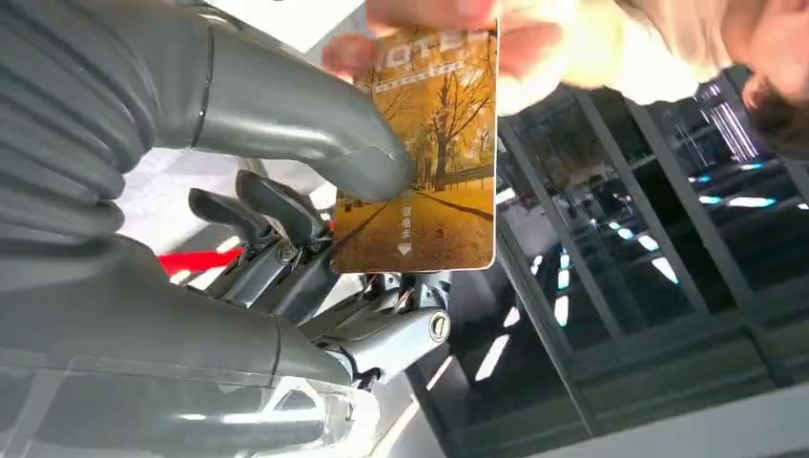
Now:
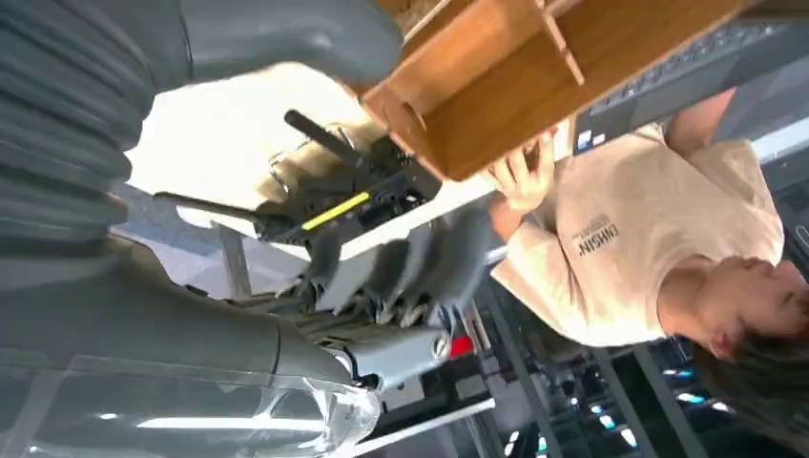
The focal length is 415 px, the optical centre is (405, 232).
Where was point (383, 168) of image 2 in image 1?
out of view
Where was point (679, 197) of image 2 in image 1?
out of view
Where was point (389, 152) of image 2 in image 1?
out of view
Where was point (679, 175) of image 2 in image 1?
out of view
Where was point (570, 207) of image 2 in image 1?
out of view
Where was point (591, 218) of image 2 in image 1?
out of view
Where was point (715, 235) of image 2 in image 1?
out of view
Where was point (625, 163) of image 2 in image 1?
out of view
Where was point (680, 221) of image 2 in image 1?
out of view
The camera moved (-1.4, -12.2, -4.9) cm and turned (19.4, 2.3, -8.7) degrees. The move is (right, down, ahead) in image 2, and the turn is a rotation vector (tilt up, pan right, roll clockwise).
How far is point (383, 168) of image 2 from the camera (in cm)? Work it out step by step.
Match in image 1: out of view, so can't triangulate
Estimated depth: about 38.1 cm
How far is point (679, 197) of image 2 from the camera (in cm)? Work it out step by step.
Match in image 1: out of view, so can't triangulate
Estimated depth: about 77.5 cm
